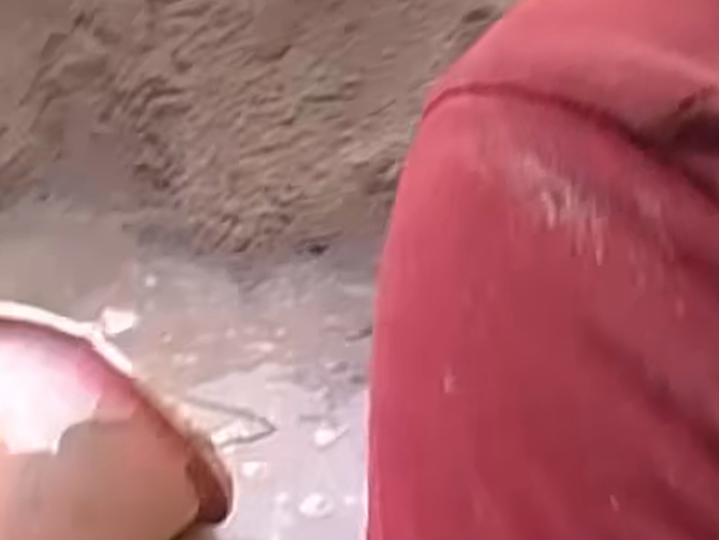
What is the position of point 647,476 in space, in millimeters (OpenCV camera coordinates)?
(33, 24, 137)

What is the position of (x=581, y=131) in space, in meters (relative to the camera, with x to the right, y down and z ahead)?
(0.029, -0.018, 0.154)

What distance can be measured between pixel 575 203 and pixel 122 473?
72.8 cm

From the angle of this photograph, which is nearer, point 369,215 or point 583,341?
point 583,341

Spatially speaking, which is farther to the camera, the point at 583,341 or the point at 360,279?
the point at 360,279

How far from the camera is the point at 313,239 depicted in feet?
4.148

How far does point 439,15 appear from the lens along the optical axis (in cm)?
131.2

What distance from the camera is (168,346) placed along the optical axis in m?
1.131

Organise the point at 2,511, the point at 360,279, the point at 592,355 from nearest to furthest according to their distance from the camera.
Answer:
the point at 592,355 → the point at 2,511 → the point at 360,279

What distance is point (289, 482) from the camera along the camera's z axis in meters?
1.013

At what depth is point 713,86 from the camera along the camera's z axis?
0.147m

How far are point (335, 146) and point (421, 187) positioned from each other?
1145 mm

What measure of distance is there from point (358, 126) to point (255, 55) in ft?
0.497

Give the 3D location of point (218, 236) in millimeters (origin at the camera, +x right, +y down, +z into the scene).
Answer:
(-158, -38, 1253)

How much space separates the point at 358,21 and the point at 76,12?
0.341m

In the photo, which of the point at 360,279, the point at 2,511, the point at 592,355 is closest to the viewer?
the point at 592,355

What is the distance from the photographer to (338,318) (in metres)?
1.190

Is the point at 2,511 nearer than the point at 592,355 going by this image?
No

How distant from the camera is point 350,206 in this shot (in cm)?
127.6

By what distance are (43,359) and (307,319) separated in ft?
1.347

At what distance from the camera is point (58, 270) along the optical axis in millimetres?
1273

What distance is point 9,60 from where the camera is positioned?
1313mm

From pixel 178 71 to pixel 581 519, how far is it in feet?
4.061
